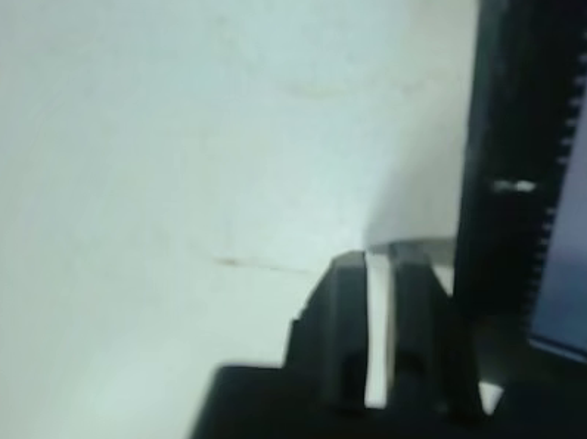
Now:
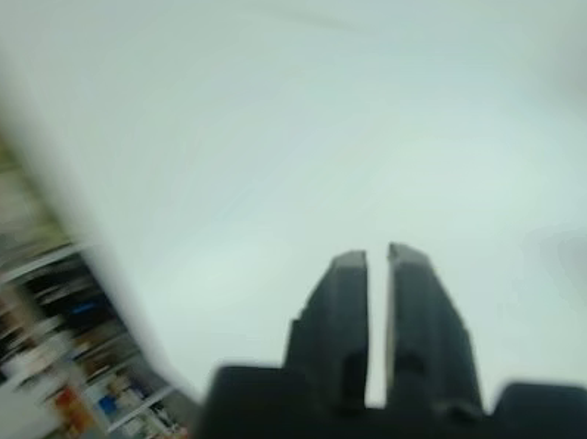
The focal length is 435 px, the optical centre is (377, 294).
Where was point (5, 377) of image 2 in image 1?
out of view
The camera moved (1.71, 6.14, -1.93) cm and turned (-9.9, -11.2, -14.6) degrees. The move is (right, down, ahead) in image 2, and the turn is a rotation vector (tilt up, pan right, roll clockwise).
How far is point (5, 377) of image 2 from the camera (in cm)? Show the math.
In image 1: out of view, so can't triangulate
Depth ≈ 289.5 cm
